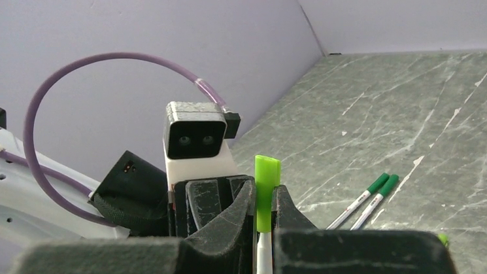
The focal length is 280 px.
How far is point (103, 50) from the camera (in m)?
0.619
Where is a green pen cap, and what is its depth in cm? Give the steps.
Location: (376, 186)
Endpoints: (369, 192), (388, 174)
Size in the image = √((388 − 369)² + (192 − 174)²) = 26 px
Physical size ≈ 4.2 cm
Distance from the camera = focal length × physical size ÷ size in the image = 280 × 4.2 ÷ 26 = 45.2 cm
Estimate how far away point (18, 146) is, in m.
0.293
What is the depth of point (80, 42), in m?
0.595
